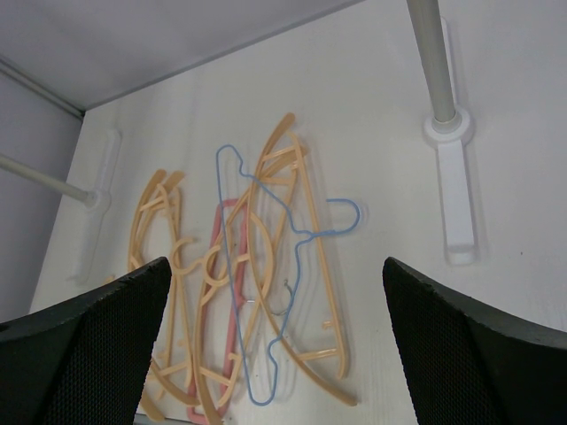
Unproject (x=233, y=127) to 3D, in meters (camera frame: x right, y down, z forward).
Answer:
(-0.097, -0.171, 0.671)

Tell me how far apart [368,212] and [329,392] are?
238 mm

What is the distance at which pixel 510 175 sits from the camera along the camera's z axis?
1.388 ft

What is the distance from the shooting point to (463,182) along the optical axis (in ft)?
1.395

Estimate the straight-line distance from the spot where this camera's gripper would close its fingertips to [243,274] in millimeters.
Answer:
404

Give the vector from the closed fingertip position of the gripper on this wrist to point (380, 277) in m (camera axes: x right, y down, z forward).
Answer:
(0.130, 0.061, 0.302)

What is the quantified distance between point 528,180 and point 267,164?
0.371m

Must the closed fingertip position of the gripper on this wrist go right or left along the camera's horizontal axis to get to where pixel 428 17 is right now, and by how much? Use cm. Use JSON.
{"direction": "right", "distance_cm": 13.1}

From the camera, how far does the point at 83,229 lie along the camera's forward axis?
2.423 feet

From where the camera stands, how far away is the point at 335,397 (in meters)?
0.413

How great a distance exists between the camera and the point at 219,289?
553 mm

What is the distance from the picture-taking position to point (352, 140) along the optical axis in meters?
0.542

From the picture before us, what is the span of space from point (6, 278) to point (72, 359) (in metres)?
0.932

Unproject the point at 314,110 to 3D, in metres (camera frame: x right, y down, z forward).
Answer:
(0.054, -0.181, 0.596)

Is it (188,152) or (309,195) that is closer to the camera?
(309,195)

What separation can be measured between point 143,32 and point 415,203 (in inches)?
26.81

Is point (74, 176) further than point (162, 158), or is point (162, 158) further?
point (74, 176)

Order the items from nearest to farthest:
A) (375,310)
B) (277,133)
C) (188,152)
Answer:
(375,310), (277,133), (188,152)

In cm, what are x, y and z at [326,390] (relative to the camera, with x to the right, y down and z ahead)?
(5.2, 21.3, 41.8)

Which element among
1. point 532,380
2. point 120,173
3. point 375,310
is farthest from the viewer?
point 120,173

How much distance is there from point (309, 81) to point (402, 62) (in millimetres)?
161

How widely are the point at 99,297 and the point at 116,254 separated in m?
0.665

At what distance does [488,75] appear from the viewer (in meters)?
0.480

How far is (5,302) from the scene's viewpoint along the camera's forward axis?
30.86 inches

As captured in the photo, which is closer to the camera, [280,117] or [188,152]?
[280,117]

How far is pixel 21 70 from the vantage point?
865 mm

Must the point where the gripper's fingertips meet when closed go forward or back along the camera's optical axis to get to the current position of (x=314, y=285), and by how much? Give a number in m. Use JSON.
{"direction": "forward", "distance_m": 0.338}
